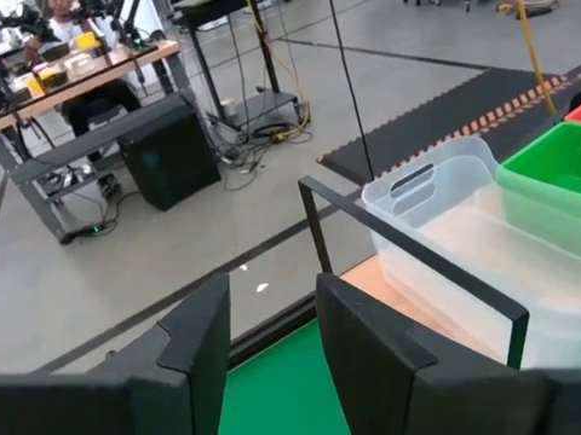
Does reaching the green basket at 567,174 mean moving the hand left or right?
right
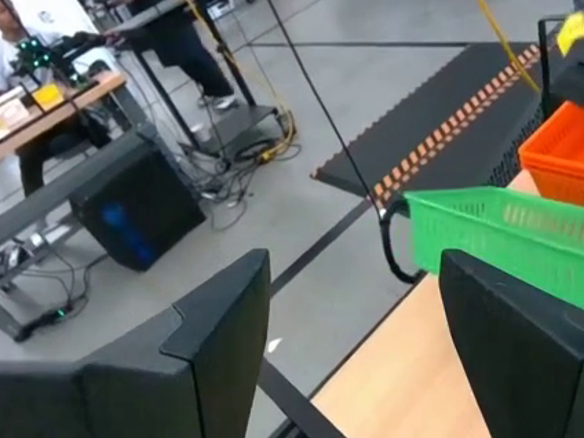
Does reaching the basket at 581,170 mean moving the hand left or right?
right
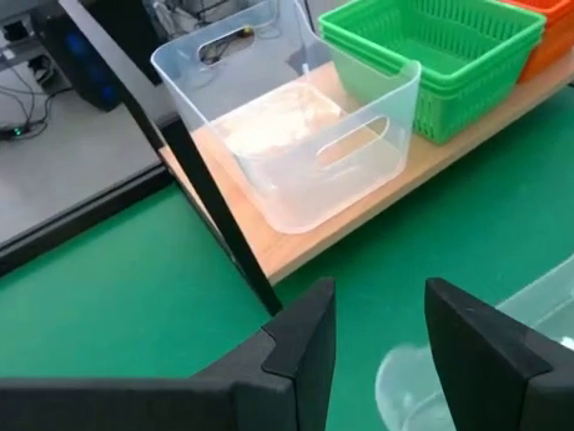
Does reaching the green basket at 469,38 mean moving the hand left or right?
right
